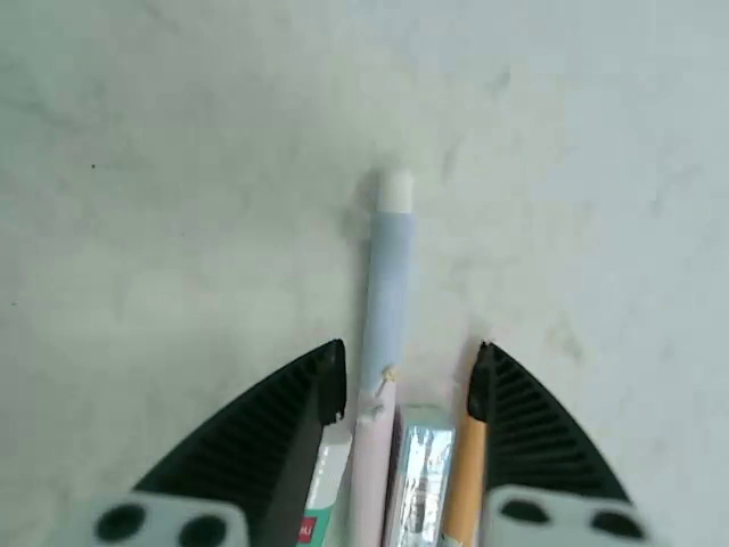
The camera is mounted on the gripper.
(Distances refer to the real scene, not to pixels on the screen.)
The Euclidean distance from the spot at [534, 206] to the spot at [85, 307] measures 15.2 cm.
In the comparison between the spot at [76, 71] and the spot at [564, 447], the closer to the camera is the spot at [564, 447].
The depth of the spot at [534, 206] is 17.6 cm.
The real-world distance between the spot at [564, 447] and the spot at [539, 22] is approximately 13.9 cm.
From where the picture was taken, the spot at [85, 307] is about 16.7 cm away.
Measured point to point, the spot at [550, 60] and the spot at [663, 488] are 16.0 cm apart.
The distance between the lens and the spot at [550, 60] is 17.2 cm.
